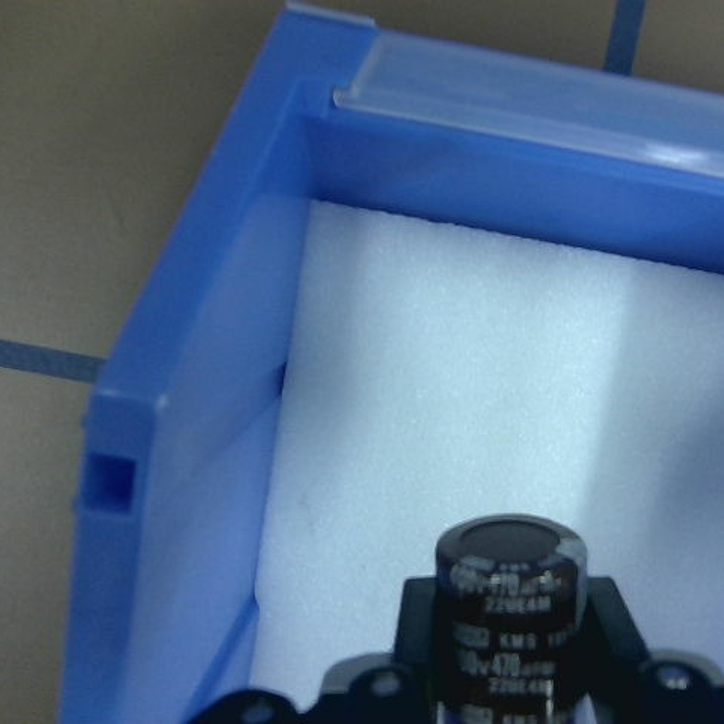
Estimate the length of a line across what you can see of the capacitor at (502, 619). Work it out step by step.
True size ≈ 2.9 cm
Edge pixels: (436, 619), (581, 619)
Size in the image = 581 - 436 = 145 px
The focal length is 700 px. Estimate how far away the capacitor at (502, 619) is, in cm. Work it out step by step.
Depth = focal length * true size / size in the image = 700 * 2.9 / 145 = 14.0 cm
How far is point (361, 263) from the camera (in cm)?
23.7
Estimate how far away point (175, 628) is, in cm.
16.8
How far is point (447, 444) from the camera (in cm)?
24.5
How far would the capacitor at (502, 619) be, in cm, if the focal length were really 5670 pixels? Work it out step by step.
Depth = focal length * true size / size in the image = 5670 * 2.9 / 145 = 113.4 cm
